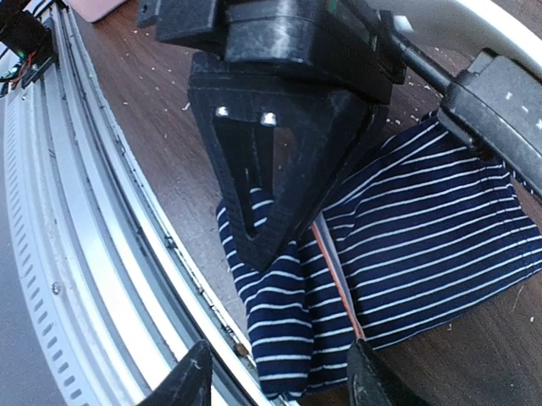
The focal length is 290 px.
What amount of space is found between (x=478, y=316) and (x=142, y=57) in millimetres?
318

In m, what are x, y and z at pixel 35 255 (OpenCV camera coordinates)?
(-0.201, 0.045, 0.180)

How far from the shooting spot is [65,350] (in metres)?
0.15

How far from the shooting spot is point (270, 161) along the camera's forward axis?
0.13 m

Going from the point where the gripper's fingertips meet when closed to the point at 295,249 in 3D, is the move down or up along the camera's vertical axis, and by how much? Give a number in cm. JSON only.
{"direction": "up", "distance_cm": 3.5}

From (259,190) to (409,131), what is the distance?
89 mm

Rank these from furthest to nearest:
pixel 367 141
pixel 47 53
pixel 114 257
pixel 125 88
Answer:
pixel 47 53 > pixel 125 88 > pixel 114 257 > pixel 367 141

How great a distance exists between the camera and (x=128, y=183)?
19.2 centimetres

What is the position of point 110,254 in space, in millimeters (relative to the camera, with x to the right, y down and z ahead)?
(-111, 36, 170)

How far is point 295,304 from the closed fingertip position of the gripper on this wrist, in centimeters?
2.1

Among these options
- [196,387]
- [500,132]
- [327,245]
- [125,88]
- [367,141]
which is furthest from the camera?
[125,88]

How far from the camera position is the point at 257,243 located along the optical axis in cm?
11.4

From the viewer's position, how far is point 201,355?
80 millimetres

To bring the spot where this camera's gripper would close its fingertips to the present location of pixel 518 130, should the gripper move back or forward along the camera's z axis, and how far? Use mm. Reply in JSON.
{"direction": "back", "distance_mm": 45}

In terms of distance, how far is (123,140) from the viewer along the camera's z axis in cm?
19.6

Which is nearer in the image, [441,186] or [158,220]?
[441,186]

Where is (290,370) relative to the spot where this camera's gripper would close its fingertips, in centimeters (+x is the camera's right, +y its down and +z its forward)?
(0.4, 0.7, 0.0)

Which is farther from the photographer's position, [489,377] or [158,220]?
[158,220]

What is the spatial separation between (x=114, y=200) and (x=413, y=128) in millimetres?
201

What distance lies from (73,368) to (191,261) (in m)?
0.13

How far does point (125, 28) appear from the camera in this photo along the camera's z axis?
0.25m

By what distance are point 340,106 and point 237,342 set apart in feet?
0.43

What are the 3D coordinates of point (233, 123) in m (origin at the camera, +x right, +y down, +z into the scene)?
(-0.017, -0.031, 0.112)

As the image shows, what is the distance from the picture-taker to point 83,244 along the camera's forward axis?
17.6cm

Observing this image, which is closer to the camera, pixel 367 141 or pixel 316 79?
pixel 316 79

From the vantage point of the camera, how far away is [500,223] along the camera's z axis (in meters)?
0.12

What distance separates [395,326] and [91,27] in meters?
0.45
